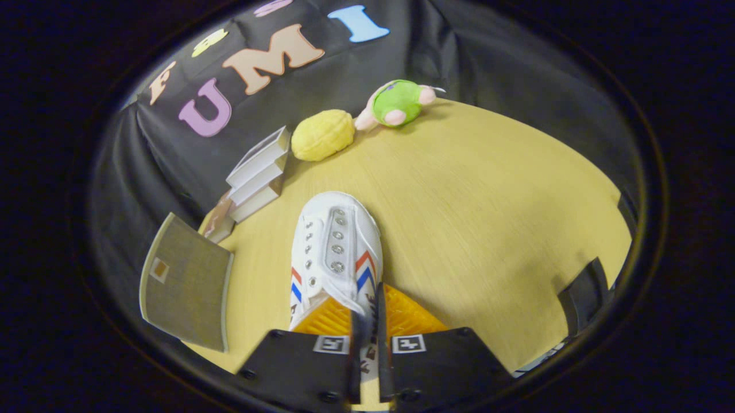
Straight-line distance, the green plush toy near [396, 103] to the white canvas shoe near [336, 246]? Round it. approximately 35 centimeters
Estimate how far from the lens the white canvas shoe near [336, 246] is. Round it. approximately 17 centimeters
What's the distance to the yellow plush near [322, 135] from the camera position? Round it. approximately 38 centimeters
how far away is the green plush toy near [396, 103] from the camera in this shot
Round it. approximately 33 centimeters
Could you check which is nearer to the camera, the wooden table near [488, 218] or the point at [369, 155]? the wooden table near [488, 218]
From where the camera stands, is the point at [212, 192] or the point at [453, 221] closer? the point at [453, 221]
